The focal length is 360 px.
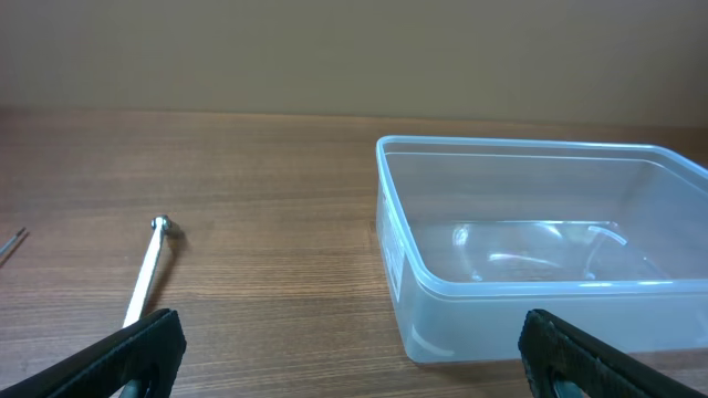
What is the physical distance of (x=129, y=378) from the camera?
7.5cm

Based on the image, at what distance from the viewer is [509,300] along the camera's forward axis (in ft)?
0.663

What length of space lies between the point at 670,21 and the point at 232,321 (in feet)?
2.511

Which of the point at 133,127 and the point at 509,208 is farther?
the point at 133,127

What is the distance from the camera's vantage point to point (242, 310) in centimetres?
28.4

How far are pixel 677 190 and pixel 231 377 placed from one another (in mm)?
431

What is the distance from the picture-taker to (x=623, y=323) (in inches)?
9.20

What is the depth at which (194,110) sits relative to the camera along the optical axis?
0.578 meters

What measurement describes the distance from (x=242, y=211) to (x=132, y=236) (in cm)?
10.5

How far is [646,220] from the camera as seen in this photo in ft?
1.226

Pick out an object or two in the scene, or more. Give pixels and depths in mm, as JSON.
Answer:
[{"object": "tub", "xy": [476, 321], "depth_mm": 218}]

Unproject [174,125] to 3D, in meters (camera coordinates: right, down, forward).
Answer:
(-0.269, -0.111, 0.531)

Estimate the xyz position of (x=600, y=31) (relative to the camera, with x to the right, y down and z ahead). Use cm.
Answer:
(39.1, -26.9, 56.7)

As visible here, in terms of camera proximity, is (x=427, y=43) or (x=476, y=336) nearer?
(x=476, y=336)

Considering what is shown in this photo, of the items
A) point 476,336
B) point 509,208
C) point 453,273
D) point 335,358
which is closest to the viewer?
point 476,336

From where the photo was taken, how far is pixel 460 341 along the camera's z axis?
0.776 ft

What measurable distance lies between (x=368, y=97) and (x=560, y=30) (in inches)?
12.55

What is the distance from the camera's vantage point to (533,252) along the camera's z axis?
0.367 m
